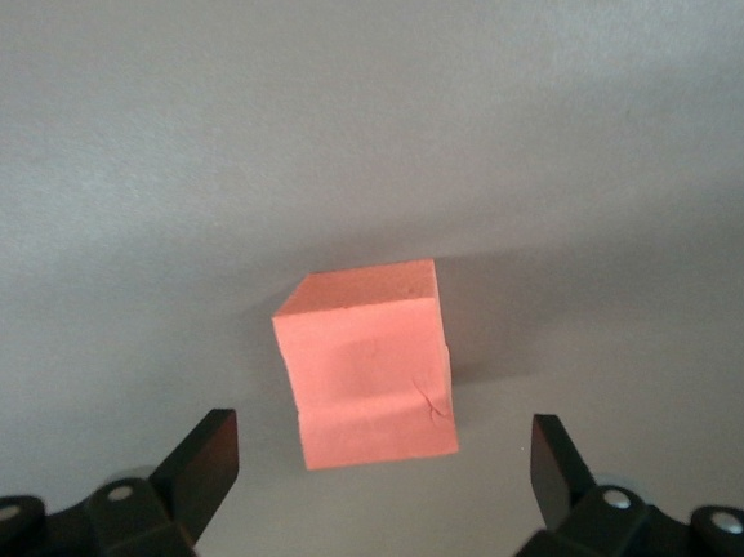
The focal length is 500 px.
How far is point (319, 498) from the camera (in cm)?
25.9
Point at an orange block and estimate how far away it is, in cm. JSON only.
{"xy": [359, 332], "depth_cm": 17.6}
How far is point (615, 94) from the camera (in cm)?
21.2
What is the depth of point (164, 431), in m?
0.25
